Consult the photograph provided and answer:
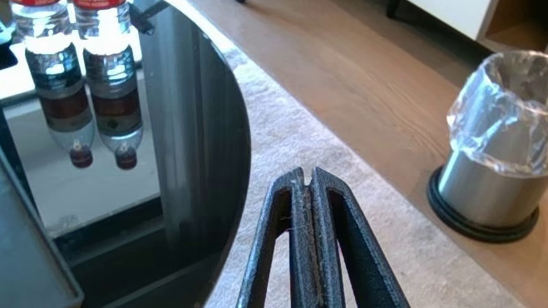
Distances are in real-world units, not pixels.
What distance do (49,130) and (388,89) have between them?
1.049 m

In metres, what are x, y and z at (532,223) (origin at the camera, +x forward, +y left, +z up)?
(1.084, -0.516, -0.141)

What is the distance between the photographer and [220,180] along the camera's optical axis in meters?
0.515

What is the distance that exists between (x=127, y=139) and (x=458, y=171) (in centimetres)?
71.5

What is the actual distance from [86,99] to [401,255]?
0.660m

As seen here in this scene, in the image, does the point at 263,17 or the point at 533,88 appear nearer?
the point at 533,88

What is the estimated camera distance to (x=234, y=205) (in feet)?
1.603

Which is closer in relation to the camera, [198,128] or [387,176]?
[198,128]

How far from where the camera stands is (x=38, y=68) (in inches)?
24.91

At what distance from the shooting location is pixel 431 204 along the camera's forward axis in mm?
1126

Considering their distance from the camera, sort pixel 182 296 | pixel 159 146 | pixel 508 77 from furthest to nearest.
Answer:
pixel 508 77, pixel 159 146, pixel 182 296

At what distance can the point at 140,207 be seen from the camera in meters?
0.481

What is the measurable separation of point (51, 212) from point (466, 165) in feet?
2.595

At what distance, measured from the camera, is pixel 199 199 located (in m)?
0.494

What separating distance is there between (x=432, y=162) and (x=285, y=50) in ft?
1.774

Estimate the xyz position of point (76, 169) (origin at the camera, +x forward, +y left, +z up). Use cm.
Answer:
(51.1, 18.9, -1.5)

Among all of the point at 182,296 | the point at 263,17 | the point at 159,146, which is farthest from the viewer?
the point at 263,17

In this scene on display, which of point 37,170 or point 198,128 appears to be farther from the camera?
point 198,128

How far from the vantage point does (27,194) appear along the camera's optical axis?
0.478m

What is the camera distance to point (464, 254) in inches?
40.49

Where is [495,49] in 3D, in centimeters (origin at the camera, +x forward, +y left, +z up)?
(141.0, -55.4, 25.8)

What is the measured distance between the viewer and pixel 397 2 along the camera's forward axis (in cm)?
176.9

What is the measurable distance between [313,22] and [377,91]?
360 millimetres
